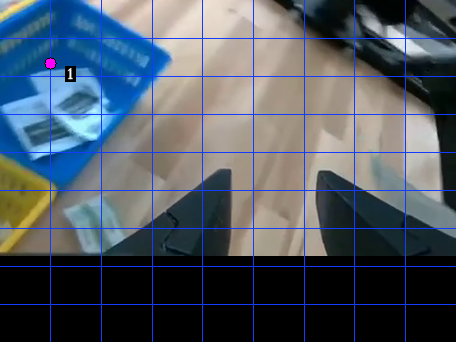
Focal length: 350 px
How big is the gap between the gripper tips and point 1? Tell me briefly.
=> Right now, point 1 is 0.288 m from the gripper tips.
